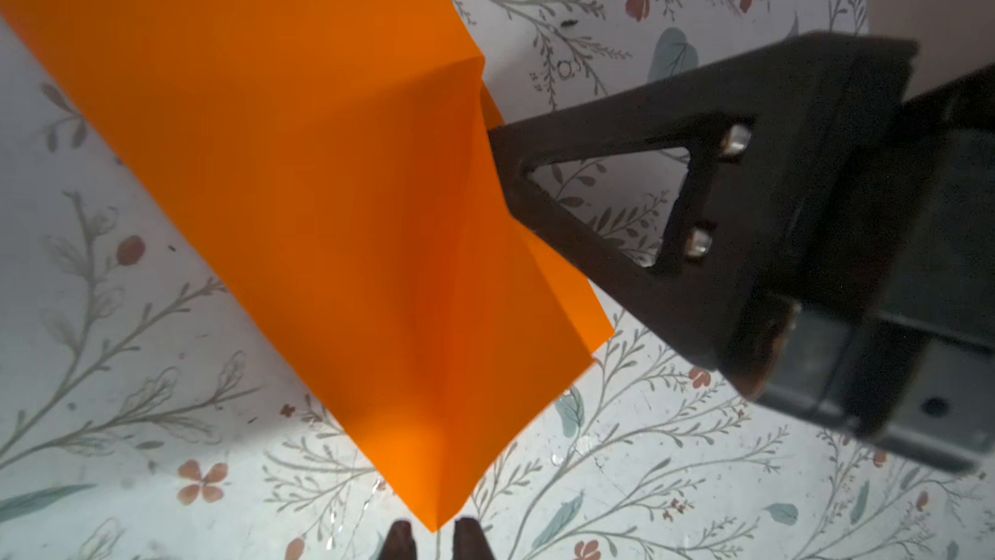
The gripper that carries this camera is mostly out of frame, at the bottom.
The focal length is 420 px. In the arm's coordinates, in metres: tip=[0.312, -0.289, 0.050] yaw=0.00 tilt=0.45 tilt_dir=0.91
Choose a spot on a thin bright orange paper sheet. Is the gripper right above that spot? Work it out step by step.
Thin bright orange paper sheet: at (273, 69)
Where the gripper would land: (394, 450)
Gap right in the picture ≈ -0.032 m
Gap up in the picture ≈ 0.109 m
Picture right, in the arm's axes = (cos(yaw), sin(yaw)) = (cos(0.00), sin(0.00)) = (1.000, 0.000)
Picture up, in the arm's axes = (-sin(yaw), cos(yaw)) = (0.000, 1.000)
Move = gap right × picture right + gap up × picture up = -0.032 × (1.000, 0.000) + 0.109 × (0.000, 1.000) = (-0.032, 0.109) m
Goal = tip + move = (0.312, -0.289) + (-0.032, 0.109) = (0.280, -0.180) m
Distance to move = √((-0.032)² + 0.109²) = 0.114 m
Lined up (within 0.02 m)? 0.114 ≥ 0.02, so no
